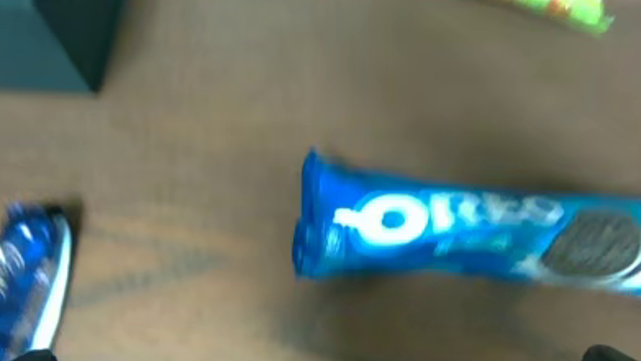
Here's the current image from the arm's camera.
How much distance separates the camera from the spot at pixel [236, 0]? A rough figure will do.
=> around 0.33 m
How much distance separates the camera from the spot at pixel [199, 23]? A rough figure will do.
=> around 0.33 m
How much distance separates the camera from the spot at pixel [413, 223]? A rough figure will do.
=> around 0.23 m
How much distance separates the camera from the spot at pixel [72, 137]? A rough figure will do.
=> around 0.29 m
How much distance separates the camera from the spot at pixel [550, 246]? A rough figure will do.
=> around 0.23 m
